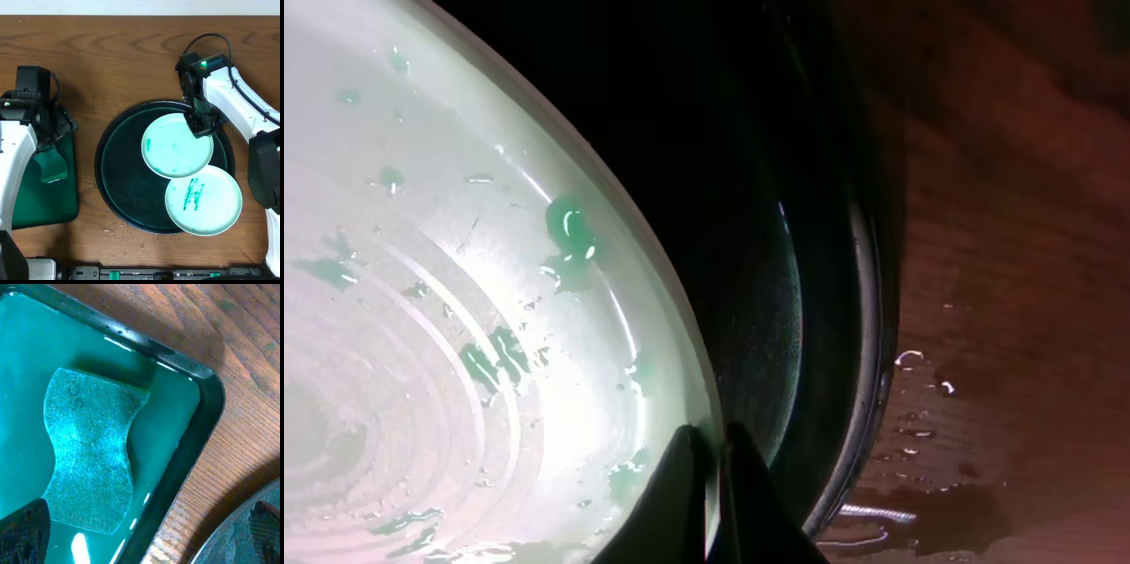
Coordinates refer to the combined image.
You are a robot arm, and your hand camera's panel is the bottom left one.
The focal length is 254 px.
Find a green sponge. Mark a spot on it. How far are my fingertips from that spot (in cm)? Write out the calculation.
Where the fingertips would meet: pixel (147, 513), depth ≈ 9.5 cm
Green sponge: pixel (90, 452), depth ≈ 18.3 cm
Forward = object depth - fingertip depth = 18.3 - 9.5 = 8.8 cm
Right of the fingertips ≈ -4.2 cm
Down from the fingertips ≈ -1.3 cm
Distance = sqrt(forward^2 + right^2 + down^2) = sqrt(8.8^2 + (-4.2)^2 + (-1.3)^2) = 9.8 cm
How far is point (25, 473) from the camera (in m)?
0.21
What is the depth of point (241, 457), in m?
0.22
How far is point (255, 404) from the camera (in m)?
0.21
